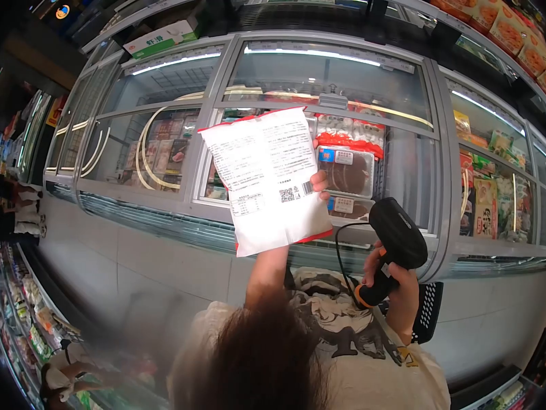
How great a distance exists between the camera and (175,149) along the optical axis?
86.7 cm

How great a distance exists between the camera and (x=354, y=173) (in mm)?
731

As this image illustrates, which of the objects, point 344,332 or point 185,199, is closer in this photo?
point 344,332

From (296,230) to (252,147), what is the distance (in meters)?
0.139

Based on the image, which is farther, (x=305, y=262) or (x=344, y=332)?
(x=305, y=262)

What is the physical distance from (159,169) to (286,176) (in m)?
0.793

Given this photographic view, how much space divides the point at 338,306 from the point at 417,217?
1.317 ft

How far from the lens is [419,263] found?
0.207 m

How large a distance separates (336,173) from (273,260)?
0.485 m

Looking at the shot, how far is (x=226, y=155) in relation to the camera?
0.907ft

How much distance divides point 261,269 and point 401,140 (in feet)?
2.269

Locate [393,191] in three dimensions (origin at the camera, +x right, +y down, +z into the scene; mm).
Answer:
(452, -51, 696)

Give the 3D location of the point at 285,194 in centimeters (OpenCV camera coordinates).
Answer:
(1.8, -1.5, 30.0)

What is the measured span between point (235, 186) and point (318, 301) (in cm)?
22.2

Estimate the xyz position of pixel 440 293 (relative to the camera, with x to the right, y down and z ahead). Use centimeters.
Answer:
(81.8, 44.1, 71.9)

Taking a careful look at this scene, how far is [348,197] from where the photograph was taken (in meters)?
0.724

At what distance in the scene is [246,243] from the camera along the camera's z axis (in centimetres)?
32.5

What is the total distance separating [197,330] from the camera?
0.271 meters

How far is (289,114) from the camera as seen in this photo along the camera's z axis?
11.41 inches

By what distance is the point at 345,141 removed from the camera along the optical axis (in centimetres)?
83.9
